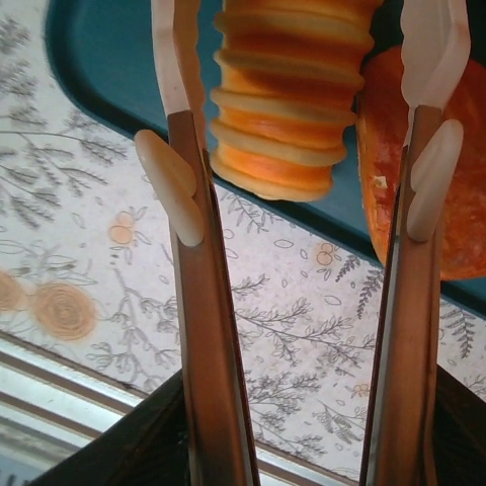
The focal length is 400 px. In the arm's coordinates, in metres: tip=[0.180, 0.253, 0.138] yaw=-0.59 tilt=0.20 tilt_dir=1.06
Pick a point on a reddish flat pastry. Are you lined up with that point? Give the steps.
Reddish flat pastry: pixel (481, 197)
Going straight down, the gripper lands at: (309, 241)
Gap right in the picture: about 0.072 m
Gap up in the picture: about 0.031 m
Picture right, in the arm's axes = (cos(yaw), sin(yaw)) = (cos(-0.59), sin(-0.59)) = (0.831, -0.556)
Picture up, in the arm's axes = (-sin(yaw), cos(yaw)) = (0.556, 0.831)
Move = gap right * picture right + gap up * picture up = 0.072 * (0.831, -0.556) + 0.031 * (0.556, 0.831) = (0.077, -0.014) m
Target = tip + move = (0.180, 0.253) + (0.077, -0.014) = (0.257, 0.239) m
Length of the move = sqrt(0.077^2 + (-0.014)^2) = 0.078 m
Lined up (within 0.02 m)? 0.078 >= 0.02, so no
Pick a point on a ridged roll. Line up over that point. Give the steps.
Ridged roll: pixel (290, 96)
Going straight down, the gripper lands at: (309, 241)
Gap right in the picture: about -0.006 m
Gap up in the picture: about 0.072 m
Picture right, in the arm's axes = (cos(yaw), sin(yaw)) = (cos(-0.59), sin(-0.59)) = (0.831, -0.556)
Picture up, in the arm's axes = (-sin(yaw), cos(yaw)) = (0.556, 0.831)
Move = gap right * picture right + gap up * picture up = -0.006 * (0.831, -0.556) + 0.072 * (0.556, 0.831) = (0.035, 0.063) m
Target = tip + move = (0.180, 0.253) + (0.035, 0.063) = (0.215, 0.316) m
Length of the move = sqrt(0.035^2 + 0.063^2) = 0.072 m
Lined up before moving (within 0.02 m)? 0.072 >= 0.02, so no
